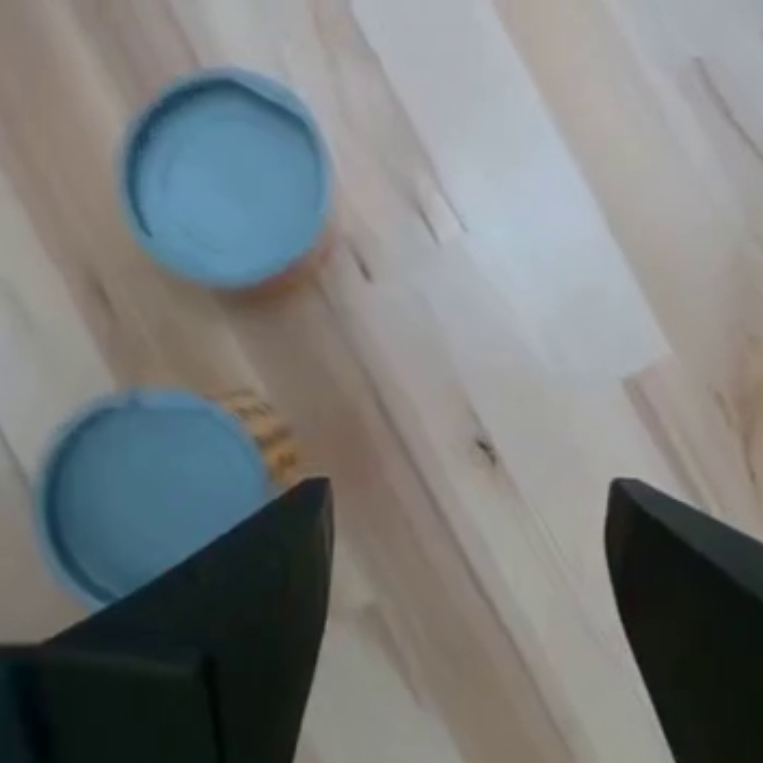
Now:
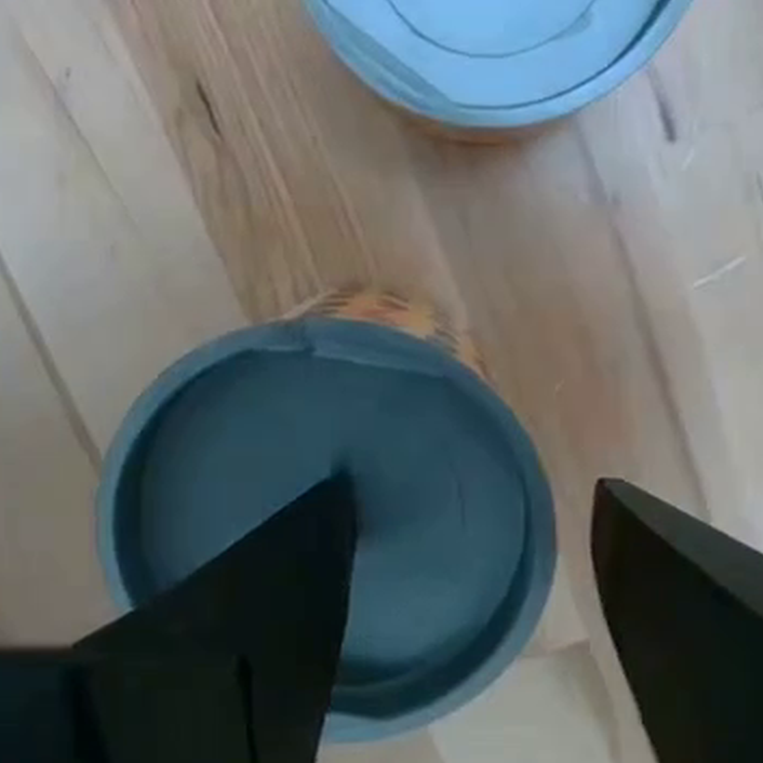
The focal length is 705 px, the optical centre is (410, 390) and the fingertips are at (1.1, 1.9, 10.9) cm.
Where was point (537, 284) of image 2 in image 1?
[307, 374]
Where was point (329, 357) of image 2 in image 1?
[150, 407]
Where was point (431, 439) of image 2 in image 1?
[218, 450]
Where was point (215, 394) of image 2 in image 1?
[92, 442]
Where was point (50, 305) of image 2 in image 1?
[10, 418]
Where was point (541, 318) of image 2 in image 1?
[313, 394]
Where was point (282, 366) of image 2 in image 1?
[125, 417]
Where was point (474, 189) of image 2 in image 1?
[264, 324]
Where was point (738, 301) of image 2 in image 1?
[426, 369]
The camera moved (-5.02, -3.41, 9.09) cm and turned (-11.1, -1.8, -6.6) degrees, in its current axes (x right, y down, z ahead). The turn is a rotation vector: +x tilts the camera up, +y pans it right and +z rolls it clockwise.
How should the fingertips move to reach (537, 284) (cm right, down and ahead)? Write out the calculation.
In image 1: (307, 374)
Lens distortion: small
With the camera's turn undone = (307, 374) rotated by (11.1, 1.8, 6.6) degrees = (338, 225)
Disparity in x = 338 - 537 = -199 px
Pixels from centre = 338 - 410 = -72 px
Depth = (focal length × move right - pixels from centre × move ahead) / disparity = (705 × (-5.02) - (-72) × 9.09) / (-199) = (-3539.1 - (-654.48)) / (-199) = -2884.62 / (-199) = 14.5 cm
Right of the camera = (x - centre x) × depth / focal length = (537 - 410) × 14.5 / 705 = 2.6 cm
Down from the camera = (y - centre y) × depth / focal length = (284 - 390) × 14.5 / 705 = -2.2 cm
From the fingertips = (right, down, depth) - fingertips = (2.6, -2.2, 14.5) - (1.1, 1.9, 10.9) = (1.5, -4.1, 3.6) cm
Is that point where the fingertips would close? no
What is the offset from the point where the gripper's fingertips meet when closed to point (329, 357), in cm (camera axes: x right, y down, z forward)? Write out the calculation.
In image 1: (150, 407)
Lens distortion: small
With the camera's turn undone = (150, 407) rotated by (11.1, 1.8, 6.6) degrees = (178, 241)
Disparity in x = 178 - 329 = -151 px
Pixels from centre = 178 - 410 = -232 px
Depth = (focal length × move right - pixels from centre × move ahead) / disparity = (705 × (-5.02) - (-232) × 9.09) / (-151) = (-3539.1 - (-2108.88)) / (-151) = -1430.22 / (-151) = 9.5 cm
Right of the camera = (x - centre x) × depth / focal length = (329 - 410) × 9.5 / 705 = -1.1 cm
Down from the camera = (y - centre y) × depth / focal length = (357 - 390) × 9.5 / 705 = -0.4 cm
From the fingertips = (right, down, depth) - fingertips = (-1.1, -0.4, 9.5) - (1.1, 1.9, 10.9) = (-2.2, -2.3, -1.4) cm
Is that point where the fingertips would close? no
